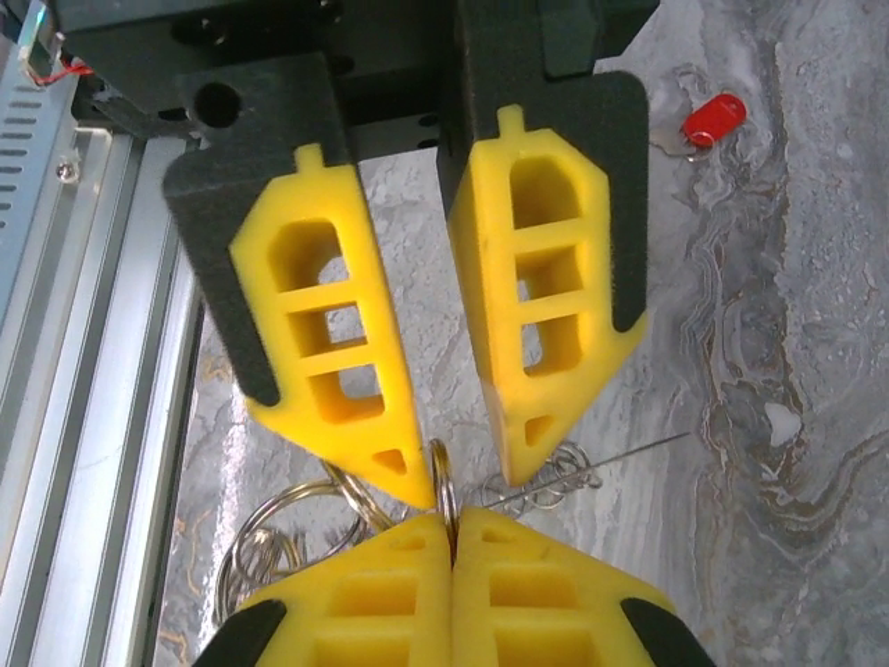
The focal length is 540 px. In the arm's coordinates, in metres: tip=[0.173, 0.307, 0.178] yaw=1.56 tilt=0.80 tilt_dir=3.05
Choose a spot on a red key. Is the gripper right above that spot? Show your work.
Red key: at (711, 117)
Spot straight below the gripper: (422, 535)
Offset right in the image ≈ 0.171 m
Offset up in the image ≈ 0.230 m
Image right, in the arm's axes = (cos(yaw), sin(yaw)) = (cos(1.56), sin(1.56)) = (0.011, 1.000)
Image up, in the arm's axes = (-sin(yaw), cos(yaw)) = (-1.000, 0.011)
Move = offset right × image right + offset up × image up = 0.171 × (0.011, 1.000) + 0.230 × (-1.000, 0.011) = (-0.228, 0.174) m
Target = tip + move = (0.173, 0.307) + (-0.228, 0.174) = (-0.055, 0.481) m
Distance to move = √((-0.228)² + 0.174²) = 0.287 m
Lined up (within 0.02 m)? 0.287 ≥ 0.02, so no
